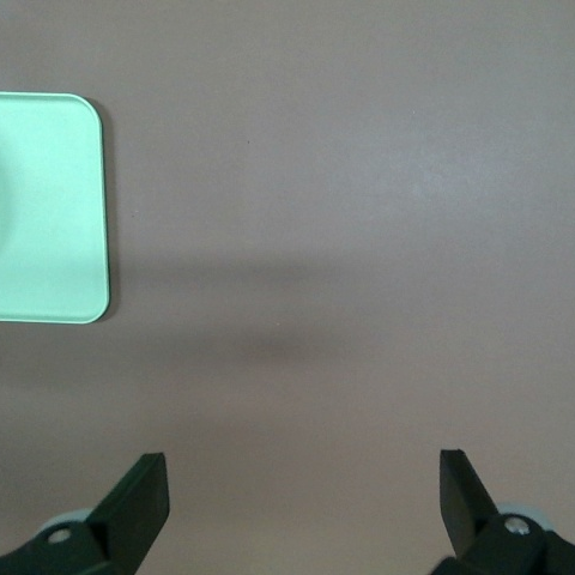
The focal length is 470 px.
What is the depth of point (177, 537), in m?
0.613
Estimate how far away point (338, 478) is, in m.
0.592
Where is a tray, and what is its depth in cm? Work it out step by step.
Location: (26, 194)
Edges: (28, 94), (28, 320)
Apparent span = 320 - 94 = 226 px
Real span ≈ 26.6 cm
Depth = focal length · real span / apparent span = 470 · 26.6 / 226 = 55.3 cm
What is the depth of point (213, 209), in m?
0.542
